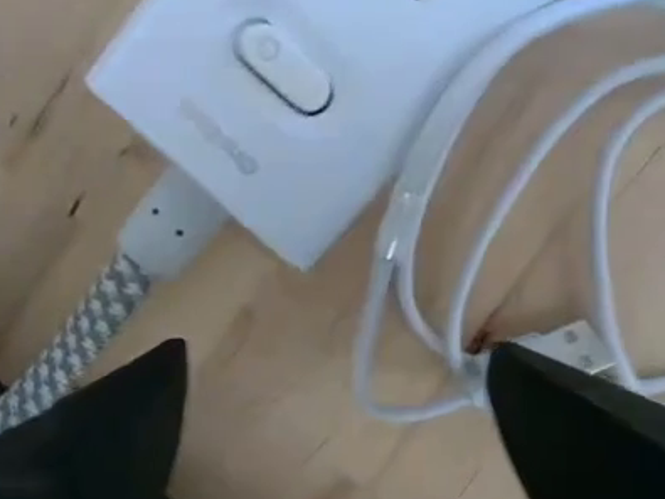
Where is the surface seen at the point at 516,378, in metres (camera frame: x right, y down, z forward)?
(0.028, 0.020, 0.086)

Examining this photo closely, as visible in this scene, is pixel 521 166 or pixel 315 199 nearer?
pixel 315 199

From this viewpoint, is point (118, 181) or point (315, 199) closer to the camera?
point (315, 199)

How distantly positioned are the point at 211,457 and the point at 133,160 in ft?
0.274

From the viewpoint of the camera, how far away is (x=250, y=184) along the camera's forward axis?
0.094 m

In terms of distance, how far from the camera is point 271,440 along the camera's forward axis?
0.147m

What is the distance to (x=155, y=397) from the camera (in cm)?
7.9

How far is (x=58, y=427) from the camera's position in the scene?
0.062 meters

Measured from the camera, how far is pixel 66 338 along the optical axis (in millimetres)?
118

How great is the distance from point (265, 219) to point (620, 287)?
0.095 metres

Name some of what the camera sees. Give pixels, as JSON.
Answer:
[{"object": "coiled white USB cable", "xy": [505, 209]}]

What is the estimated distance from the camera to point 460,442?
0.488 ft

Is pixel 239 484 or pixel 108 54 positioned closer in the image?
pixel 108 54

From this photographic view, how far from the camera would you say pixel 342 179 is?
9.4cm

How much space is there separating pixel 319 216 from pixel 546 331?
0.078 meters

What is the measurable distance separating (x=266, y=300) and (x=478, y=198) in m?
0.058

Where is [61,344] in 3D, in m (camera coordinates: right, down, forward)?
(-0.062, 0.022, 0.119)

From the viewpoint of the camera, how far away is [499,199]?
13.5 centimetres
